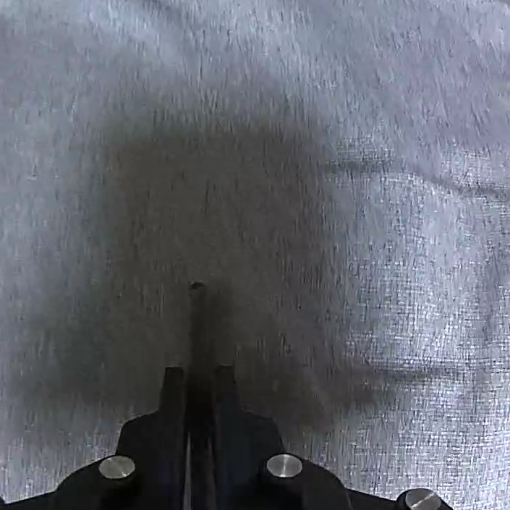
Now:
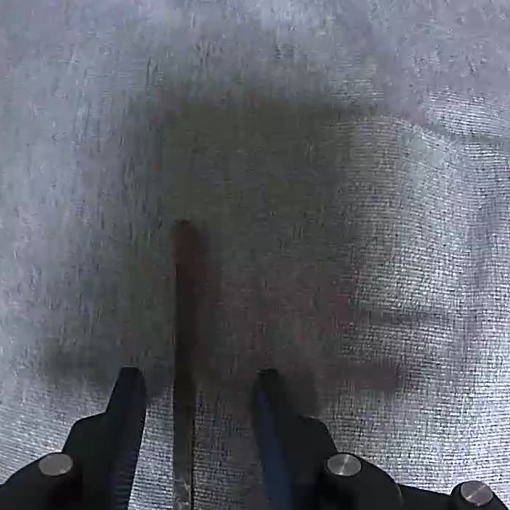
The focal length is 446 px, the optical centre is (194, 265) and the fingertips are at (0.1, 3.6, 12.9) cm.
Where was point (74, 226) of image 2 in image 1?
[82, 286]
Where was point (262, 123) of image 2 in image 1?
[272, 178]
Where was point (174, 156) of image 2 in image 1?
[183, 212]
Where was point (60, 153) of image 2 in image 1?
[63, 208]
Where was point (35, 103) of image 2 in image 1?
[36, 150]
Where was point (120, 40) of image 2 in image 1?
[123, 87]
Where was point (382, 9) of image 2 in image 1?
[388, 58]
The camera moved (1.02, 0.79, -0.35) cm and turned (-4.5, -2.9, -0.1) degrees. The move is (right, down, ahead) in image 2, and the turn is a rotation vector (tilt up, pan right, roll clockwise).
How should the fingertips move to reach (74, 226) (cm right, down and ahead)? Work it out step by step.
In image 1: (82, 286)
Lens distortion: small
With the camera's turn undone = (82, 286) rotated by (4.5, 2.9, 0.1) degrees = (106, 251)
Parallax in x = 106 - 74 = 32 px
Pixels from centre = 106 - 194 = -88 px
Depth = (focal length * move right - pixels from centre * move ahead) / parallax = (446 * 1.02 - (-88) * (-0.35)) / 32 = (454.92 - 30.8) / 32 = 424.12 / 32 = 13.3 cm
Right of the camera ≈ -3.7 cm
Down from the camera ≈ -1.2 cm
Offset = (right, down, depth) - fingertips = (-3.7, -1.2, 13.3) - (0.1, 3.6, 12.9) = (-3.8, -4.8, 0.4) cm
Would the fingertips close on that exact spot? no
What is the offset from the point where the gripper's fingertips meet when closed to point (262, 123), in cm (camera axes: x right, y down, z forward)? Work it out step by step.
In image 1: (272, 178)
Lens distortion: small
With the camera's turn undone = (272, 178) rotated by (4.5, 2.9, 0.1) degrees = (297, 140)
Parallax in x = 297 - 262 = 35 px
Pixels from centre = 297 - 194 = 103 px
Depth = (focal length * move right - pixels from centre * move ahead) / parallax = (446 * 1.02 - 103 * (-0.35)) / 35 = (454.92 - (-36.05)) / 35 = 490.97 / 35 = 14.0 cm
Right of the camera ≈ 2.3 cm
Down from the camera ≈ -4.7 cm
Offset = (right, down, depth) - fingertips = (2.3, -4.7, 14.0) - (0.1, 3.6, 12.9) = (2.2, -8.3, 1.1) cm
Would the fingertips close on that exact spot? no
